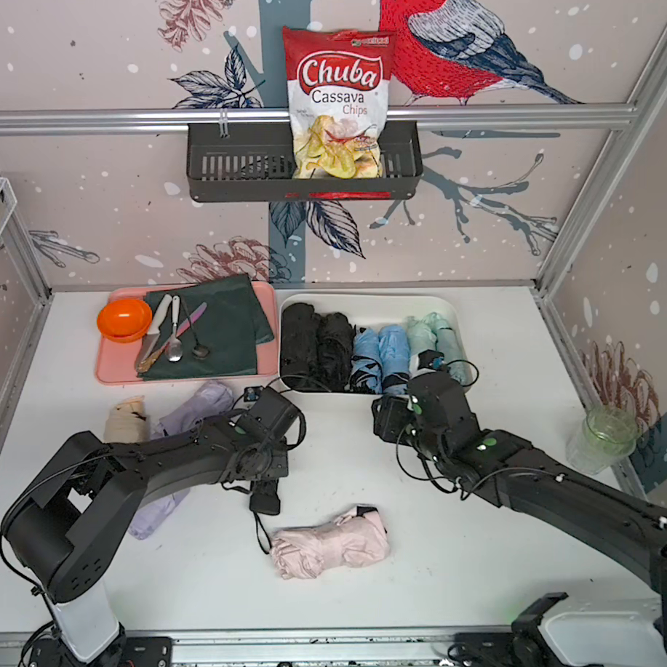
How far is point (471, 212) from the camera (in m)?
1.163
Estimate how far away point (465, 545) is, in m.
0.864
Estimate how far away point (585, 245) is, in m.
1.136
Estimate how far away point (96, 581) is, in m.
0.498
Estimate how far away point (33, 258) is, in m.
1.211
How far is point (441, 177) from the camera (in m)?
1.097
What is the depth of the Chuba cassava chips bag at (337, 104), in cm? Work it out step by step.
True span ≈ 23.2 cm
Edge pixels: (335, 180), (339, 29)
Span in pixels = √((339 − 335)² + (180 − 29)²) = 151 px
Focal length ≈ 530 px
Distance = focal length × true span / span in pixels = 530 × 23.2 / 151 = 81.4 cm
